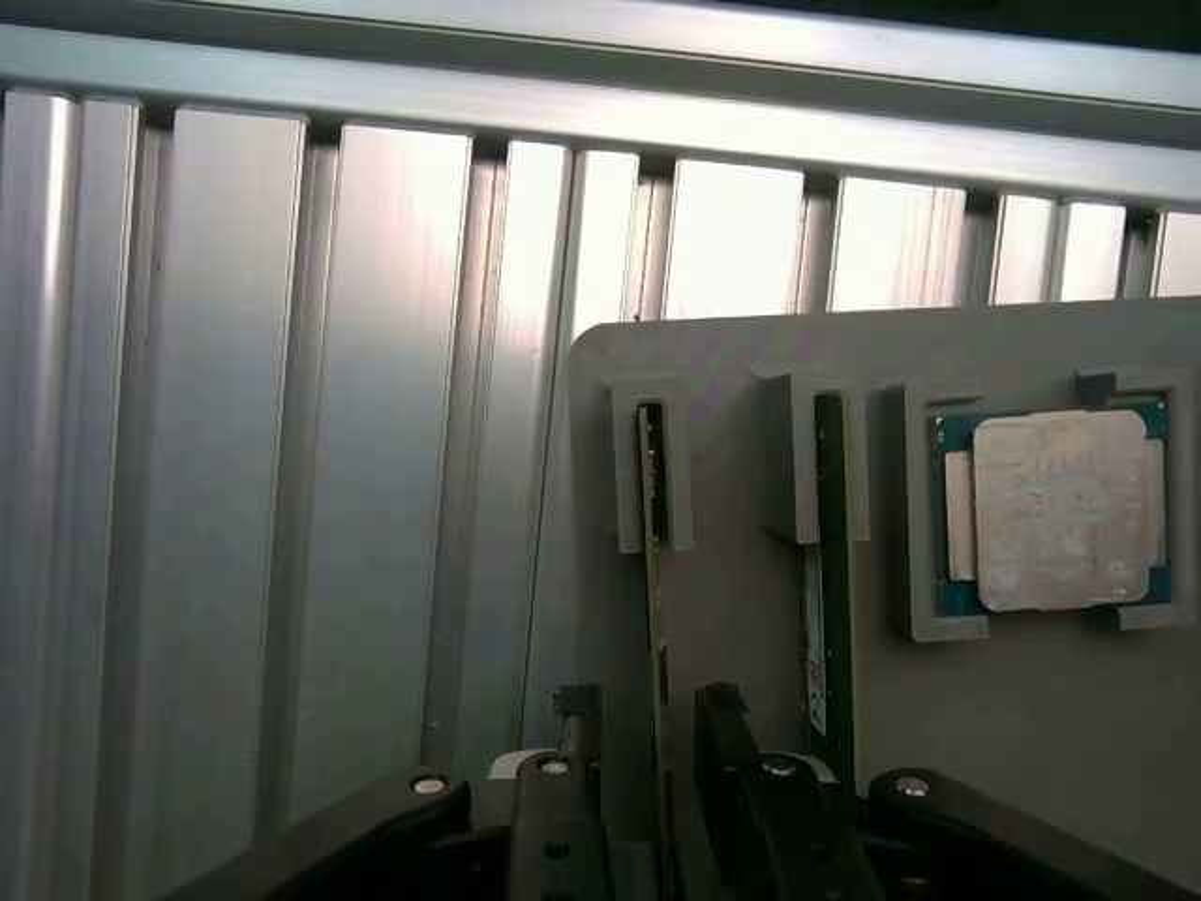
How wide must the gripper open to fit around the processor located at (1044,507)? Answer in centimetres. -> 4.9 cm
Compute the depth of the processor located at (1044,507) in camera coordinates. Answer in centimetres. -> 16.0 cm
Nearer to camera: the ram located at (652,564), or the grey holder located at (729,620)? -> the ram
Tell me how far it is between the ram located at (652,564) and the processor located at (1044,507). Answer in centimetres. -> 8.8 cm
